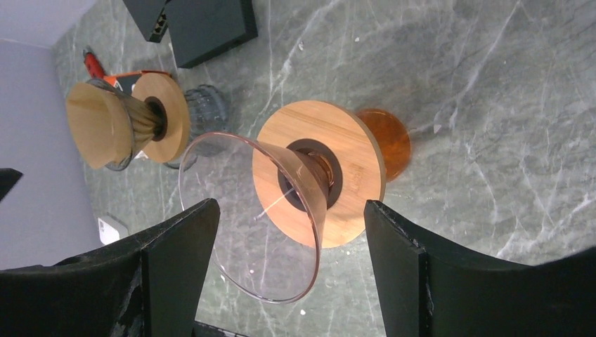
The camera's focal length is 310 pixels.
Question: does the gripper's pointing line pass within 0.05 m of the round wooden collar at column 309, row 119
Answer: yes

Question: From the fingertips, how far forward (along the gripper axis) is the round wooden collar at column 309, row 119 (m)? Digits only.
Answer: 0.099

